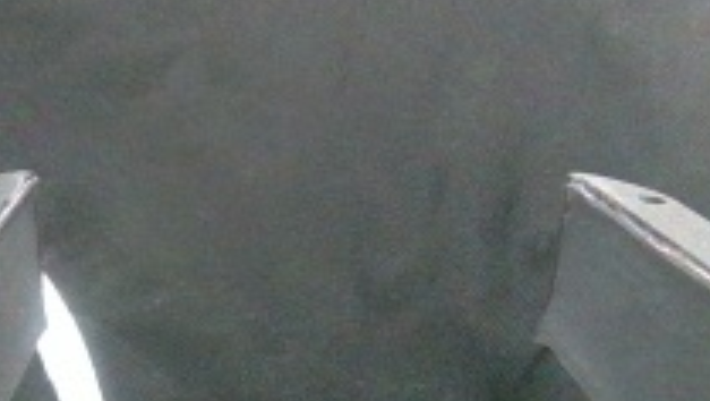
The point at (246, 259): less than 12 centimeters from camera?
No

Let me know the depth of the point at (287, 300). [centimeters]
It's about 15.4 centimeters away.

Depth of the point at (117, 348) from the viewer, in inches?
About 5.6 inches from the camera.

